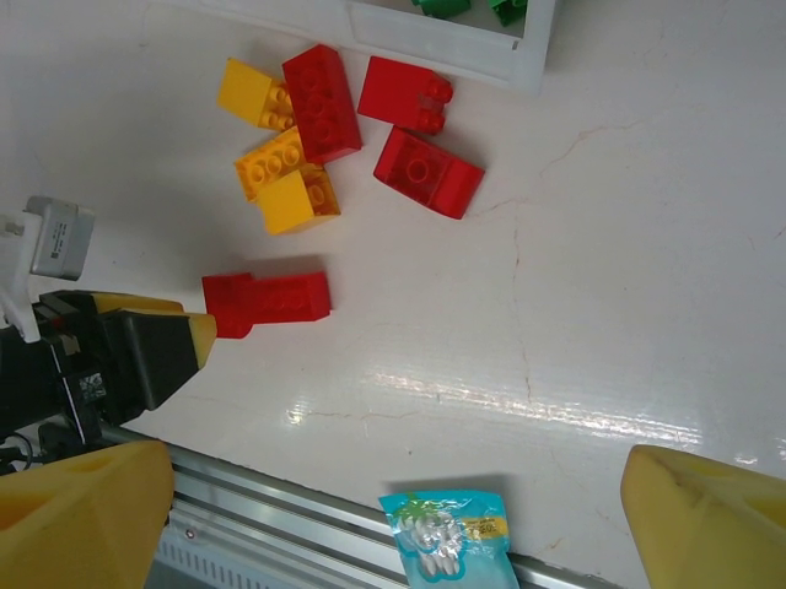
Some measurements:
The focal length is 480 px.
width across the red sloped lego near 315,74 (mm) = 37
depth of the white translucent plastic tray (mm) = 232
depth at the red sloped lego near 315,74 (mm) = 293
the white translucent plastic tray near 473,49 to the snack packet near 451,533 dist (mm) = 290
